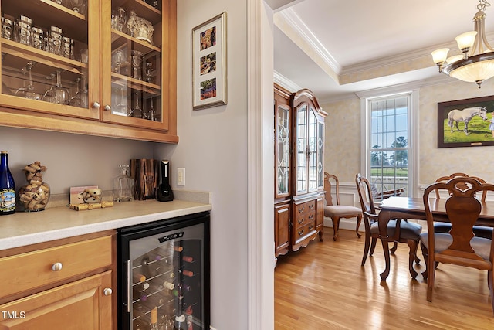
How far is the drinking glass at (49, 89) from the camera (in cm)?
123.8
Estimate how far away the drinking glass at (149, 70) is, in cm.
161.0
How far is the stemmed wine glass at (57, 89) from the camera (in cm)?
126.2
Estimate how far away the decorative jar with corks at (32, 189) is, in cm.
126.9
